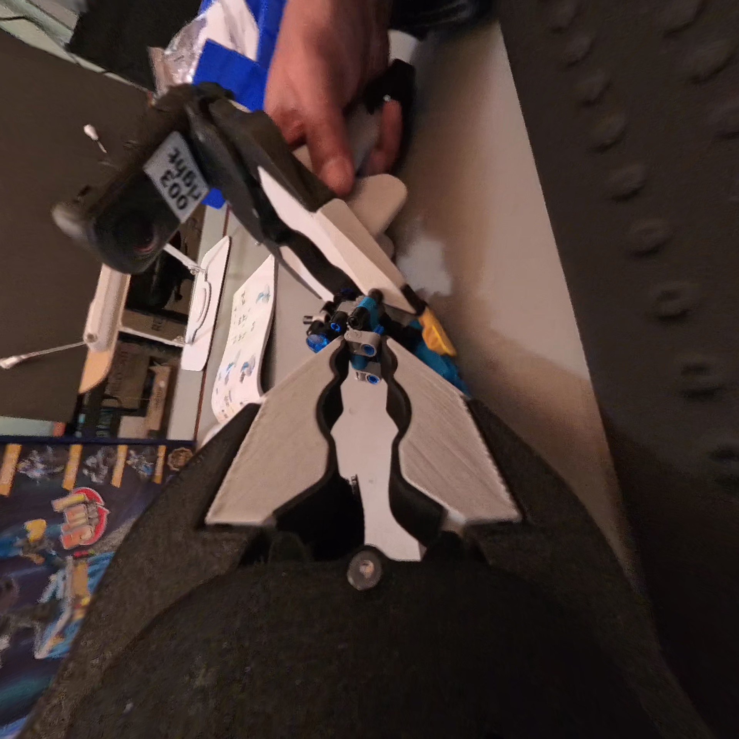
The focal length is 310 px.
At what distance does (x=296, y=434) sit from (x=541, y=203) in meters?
0.14

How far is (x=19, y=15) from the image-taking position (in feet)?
9.01

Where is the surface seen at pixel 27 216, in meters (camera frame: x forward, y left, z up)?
(0.364, 0.401, 0.180)

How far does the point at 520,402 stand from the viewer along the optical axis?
0.13 metres

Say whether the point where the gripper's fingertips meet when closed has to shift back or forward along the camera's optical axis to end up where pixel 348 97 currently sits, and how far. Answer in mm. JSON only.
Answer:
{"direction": "forward", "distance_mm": 21}

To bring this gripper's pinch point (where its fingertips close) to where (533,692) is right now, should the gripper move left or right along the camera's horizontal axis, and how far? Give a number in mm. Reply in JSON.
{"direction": "right", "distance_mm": 21}

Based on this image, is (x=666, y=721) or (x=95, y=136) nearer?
(x=666, y=721)

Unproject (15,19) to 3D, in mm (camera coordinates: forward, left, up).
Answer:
(3011, 3433, 3395)

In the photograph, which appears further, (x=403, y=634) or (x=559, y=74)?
(x=559, y=74)

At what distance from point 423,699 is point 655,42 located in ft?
0.58

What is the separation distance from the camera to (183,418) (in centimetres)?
52.1

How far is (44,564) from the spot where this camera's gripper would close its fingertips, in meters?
0.43

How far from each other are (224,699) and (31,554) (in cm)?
44.7

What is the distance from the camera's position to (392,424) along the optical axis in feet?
0.59

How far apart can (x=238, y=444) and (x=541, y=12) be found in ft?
0.69

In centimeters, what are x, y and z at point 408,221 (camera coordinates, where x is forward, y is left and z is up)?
(20.1, -2.6, 9.6)

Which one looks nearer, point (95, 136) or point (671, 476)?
point (671, 476)

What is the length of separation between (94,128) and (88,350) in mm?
281

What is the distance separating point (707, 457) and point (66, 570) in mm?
514

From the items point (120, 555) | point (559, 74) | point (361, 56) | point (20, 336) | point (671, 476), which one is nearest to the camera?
point (120, 555)

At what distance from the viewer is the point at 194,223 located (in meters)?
3.09

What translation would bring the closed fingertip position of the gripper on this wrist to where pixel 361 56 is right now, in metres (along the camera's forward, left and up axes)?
(0.019, 0.004, 0.159)

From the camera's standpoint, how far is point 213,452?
0.253 ft

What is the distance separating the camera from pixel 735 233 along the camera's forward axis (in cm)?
7.7

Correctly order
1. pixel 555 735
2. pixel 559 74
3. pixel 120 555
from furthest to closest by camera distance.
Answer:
pixel 559 74
pixel 120 555
pixel 555 735

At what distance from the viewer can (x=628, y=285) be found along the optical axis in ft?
0.31

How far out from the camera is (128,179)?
15.5 cm
